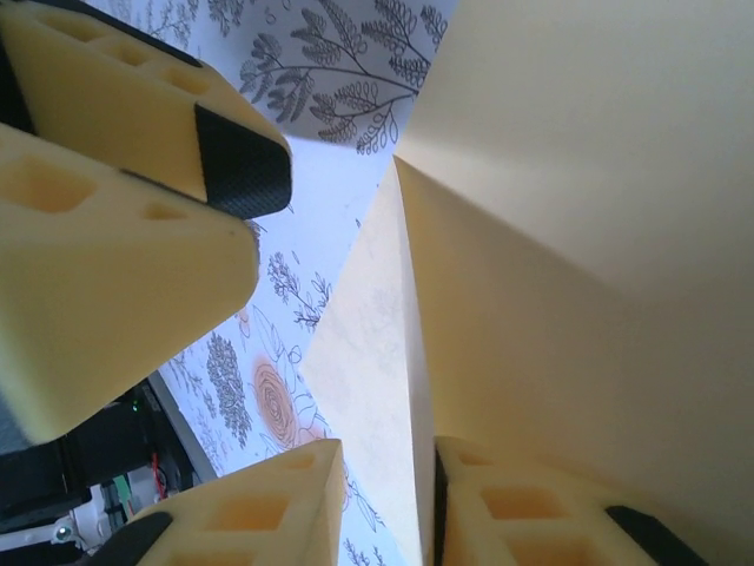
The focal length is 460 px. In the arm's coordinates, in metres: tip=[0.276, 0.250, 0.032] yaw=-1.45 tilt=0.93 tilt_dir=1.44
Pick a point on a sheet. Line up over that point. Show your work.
Sheet: at (336, 70)
Going straight down, the gripper lands at: (459, 422)
Offset right in the image: about -0.042 m
Offset up in the image: about 0.083 m
Image right, in the arm's axes = (cos(yaw), sin(yaw)) = (cos(-1.45), sin(-1.45)) = (0.121, -0.993)
Image up, in the arm's axes = (-sin(yaw), cos(yaw)) = (0.993, 0.121)
Move = offset right * image right + offset up * image up = -0.042 * (0.121, -0.993) + 0.083 * (0.993, 0.121) = (0.077, 0.052) m
New position = tip + move = (0.276, 0.250) + (0.077, 0.052) = (0.353, 0.302) m
Distance to move = sqrt(0.077^2 + 0.052^2) = 0.093 m
Lined up before the move (within 0.02 m)? 0.093 >= 0.02, so no
